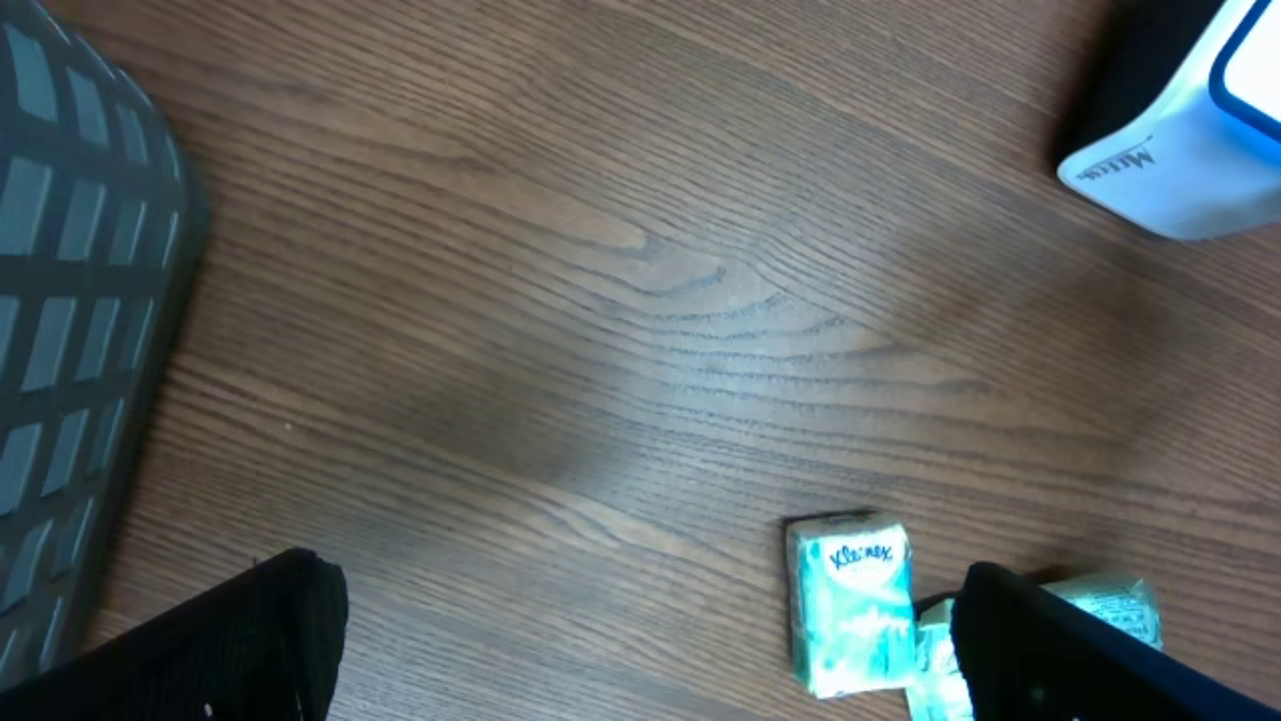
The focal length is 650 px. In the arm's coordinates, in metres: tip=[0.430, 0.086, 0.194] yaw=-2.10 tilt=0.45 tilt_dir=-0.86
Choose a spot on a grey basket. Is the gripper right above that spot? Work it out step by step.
Grey basket: pixel (101, 191)
Spot straight below the gripper: (572, 423)
Gap right in the image ≈ -0.137 m
Gap up in the image ≈ 0.078 m
Image right, in the arm's axes = (cos(yaw), sin(yaw)) = (cos(-2.10), sin(-2.10)) = (-0.505, -0.863)
Image up, in the arm's axes = (-sin(yaw), cos(yaw)) = (0.863, -0.505)
Move = gap right × image right + gap up × image up = -0.137 × (-0.505, -0.863) + 0.078 × (0.863, -0.505) = (0.136, 0.079) m
Goal = tip + move = (0.430, 0.086) + (0.136, 0.079) = (0.566, 0.165) m
Length of the move = √(0.136² + 0.079²) = 0.157 m
Lined up (within 0.02 m)? 0.157 ≥ 0.02, so no
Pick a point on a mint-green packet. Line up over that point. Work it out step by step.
Mint-green packet: pixel (847, 549)
Spot straight below the gripper: (572, 423)
Gap right in the image ≈ 0.119 m
Gap up in the image ≈ -0.053 m
Image right, in the arm's axes = (cos(yaw), sin(yaw)) = (cos(-2.10), sin(-2.10)) = (-0.505, -0.863)
Image up, in the arm's axes = (-sin(yaw), cos(yaw)) = (0.863, -0.505)
Move = gap right × image right + gap up × image up = 0.119 × (-0.505, -0.863) + (-0.053) × (0.863, -0.505) = (-0.106, -0.076) m
Goal = tip + move = (0.430, 0.086) + (-0.106, -0.076) = (0.324, 0.010) m
Length of the move = √((-0.106)² + (-0.076)²) = 0.130 m
Lined up before the move (within 0.02 m)? 0.130 ≥ 0.02, so no
